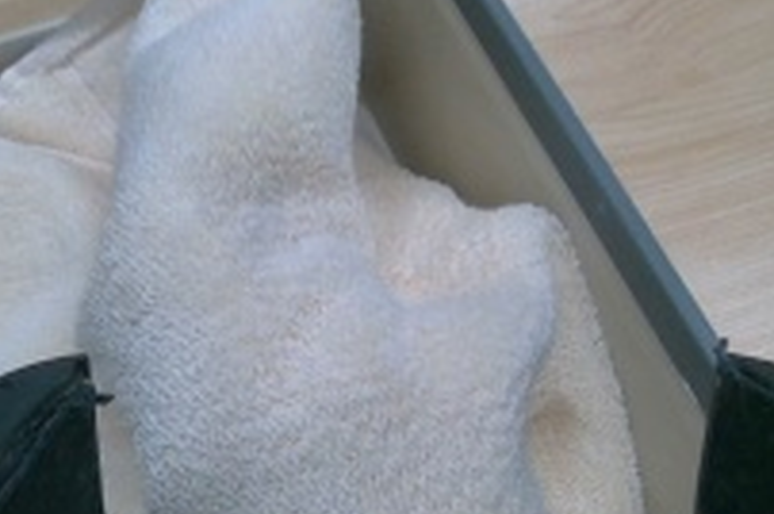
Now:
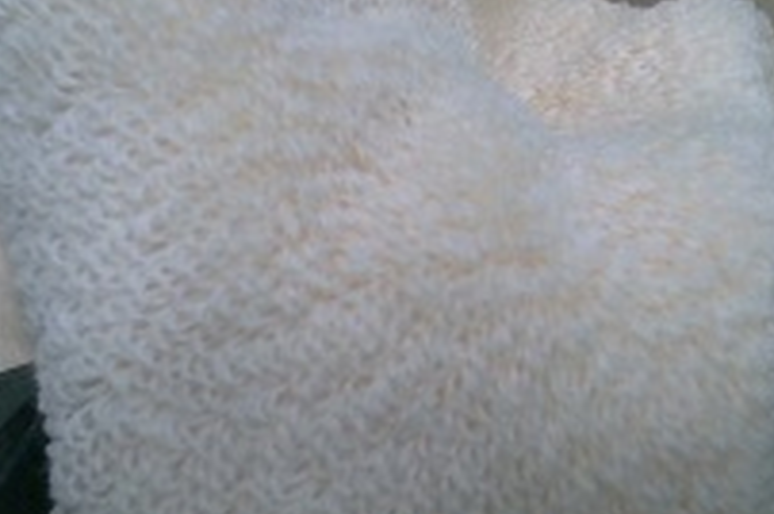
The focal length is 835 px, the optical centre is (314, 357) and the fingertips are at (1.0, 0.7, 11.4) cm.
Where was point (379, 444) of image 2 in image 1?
[305, 469]
